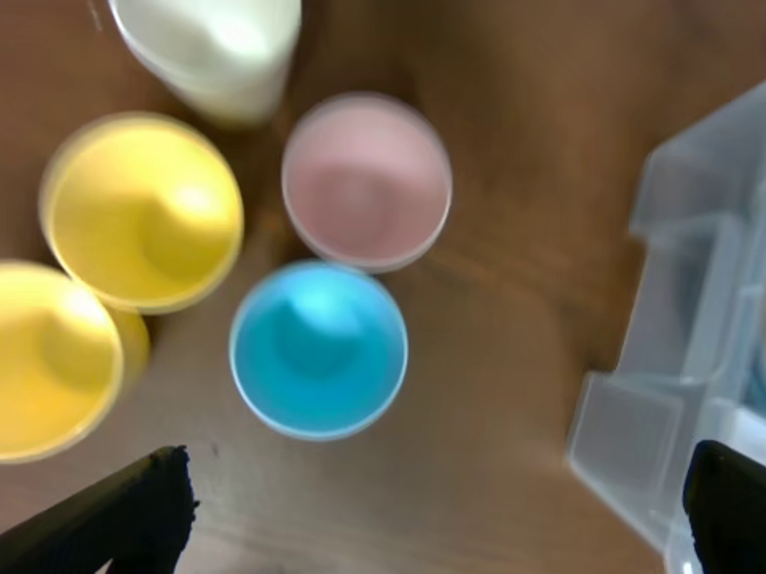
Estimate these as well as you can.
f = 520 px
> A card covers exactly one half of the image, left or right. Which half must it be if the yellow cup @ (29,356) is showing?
right
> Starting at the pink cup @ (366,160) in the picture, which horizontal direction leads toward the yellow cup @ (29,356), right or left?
left
